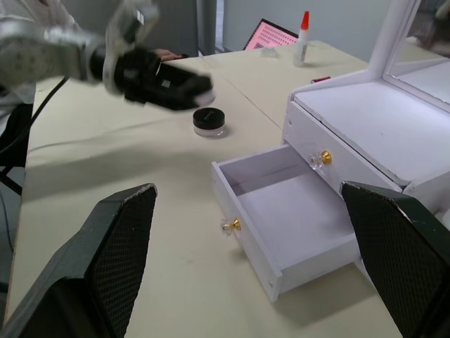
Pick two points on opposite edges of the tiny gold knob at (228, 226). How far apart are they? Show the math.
Actual span ≈ 1.9 cm
Opposite edges: (221, 229), (239, 223)
Span in the image = √((239 − 221)² + (229 − 223)²) = 19 px
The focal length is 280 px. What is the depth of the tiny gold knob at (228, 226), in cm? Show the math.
Distance from the camera = focal length × actual span / span in the image = 280 × 1.9 / 19 = 28.0 cm
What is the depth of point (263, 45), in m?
1.294
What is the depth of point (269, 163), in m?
0.346
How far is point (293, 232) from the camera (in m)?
0.302
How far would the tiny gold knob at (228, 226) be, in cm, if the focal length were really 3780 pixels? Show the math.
Distance from the camera = focal length × actual span / span in the image = 3780 × 1.9 / 19 = 378.0 cm
